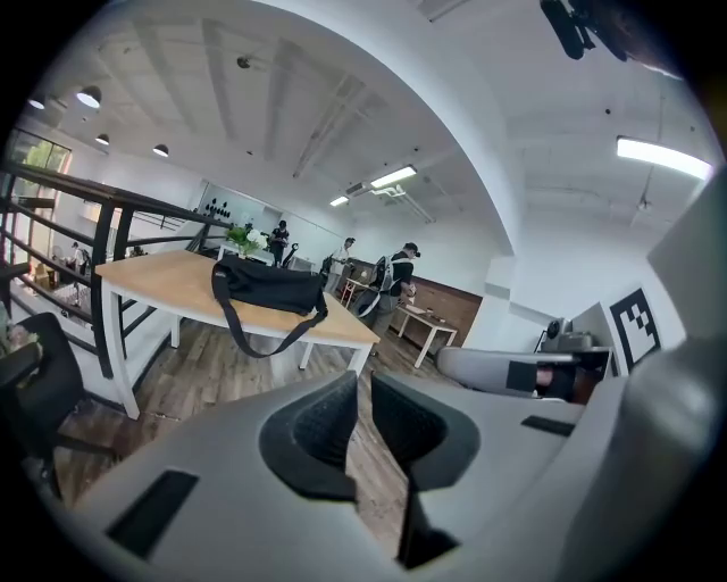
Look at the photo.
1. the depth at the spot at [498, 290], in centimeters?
217.6 cm
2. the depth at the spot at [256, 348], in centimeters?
142.6 cm
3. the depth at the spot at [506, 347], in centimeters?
198.6 cm
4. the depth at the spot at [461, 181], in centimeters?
249.2 cm
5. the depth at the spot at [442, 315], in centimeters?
309.0 cm
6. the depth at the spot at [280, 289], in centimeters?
67.1 cm
